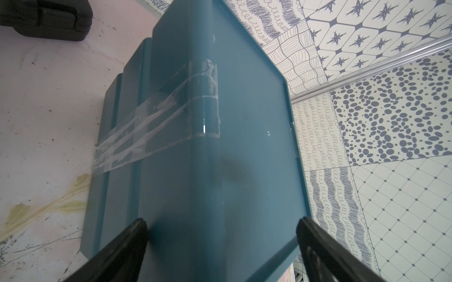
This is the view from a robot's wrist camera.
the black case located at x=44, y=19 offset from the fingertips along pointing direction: 16 cm
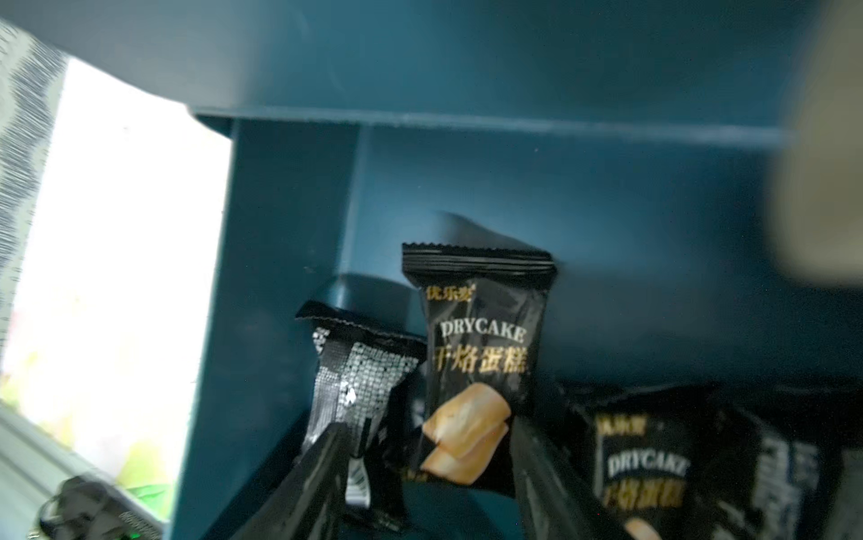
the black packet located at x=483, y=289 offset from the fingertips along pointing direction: 3 cm
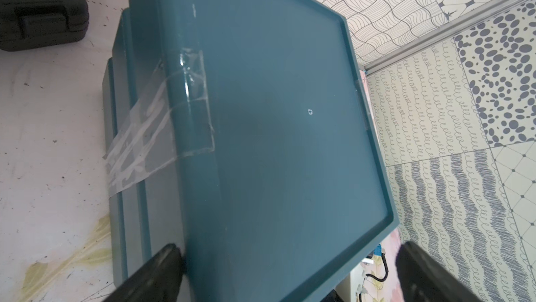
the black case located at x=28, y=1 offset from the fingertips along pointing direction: 16 cm
